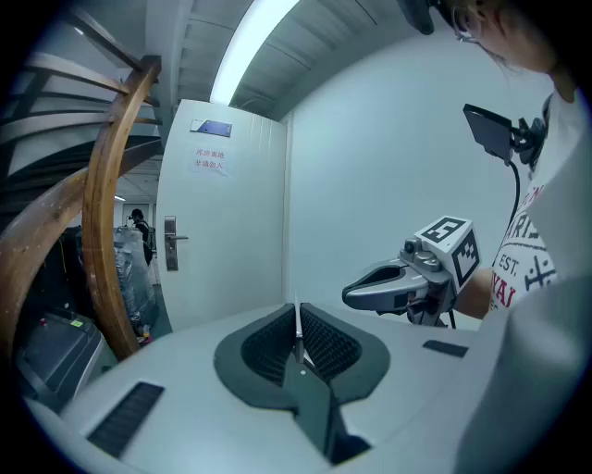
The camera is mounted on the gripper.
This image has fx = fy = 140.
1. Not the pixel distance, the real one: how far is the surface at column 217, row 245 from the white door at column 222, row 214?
Somewhere around 21.5 cm.
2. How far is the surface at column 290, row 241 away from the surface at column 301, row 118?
About 102.5 cm.
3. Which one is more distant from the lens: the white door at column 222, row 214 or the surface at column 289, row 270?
Looks like the surface at column 289, row 270.
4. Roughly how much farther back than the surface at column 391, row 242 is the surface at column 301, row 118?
It's 39.0 cm deeper.
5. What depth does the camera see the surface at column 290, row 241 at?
Roughly 107.3 cm.
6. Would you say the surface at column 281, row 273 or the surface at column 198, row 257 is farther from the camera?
The surface at column 281, row 273 is the farther one.
